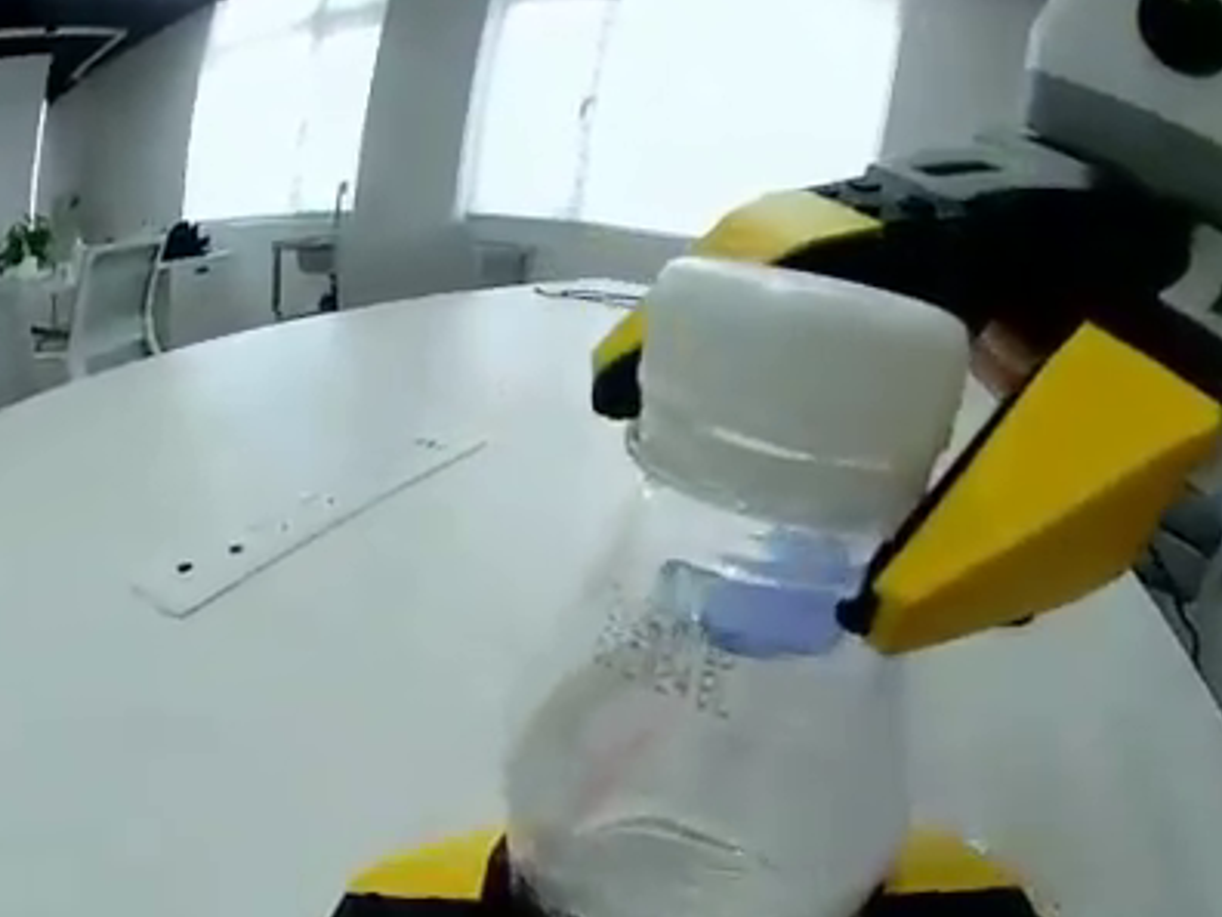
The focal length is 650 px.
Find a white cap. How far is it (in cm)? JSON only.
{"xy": [800, 396], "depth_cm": 5.1}
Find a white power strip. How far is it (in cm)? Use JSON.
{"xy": [189, 575], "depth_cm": 27.1}
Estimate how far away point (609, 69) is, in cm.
212.8
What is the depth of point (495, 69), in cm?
221.4
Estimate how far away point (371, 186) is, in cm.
251.5
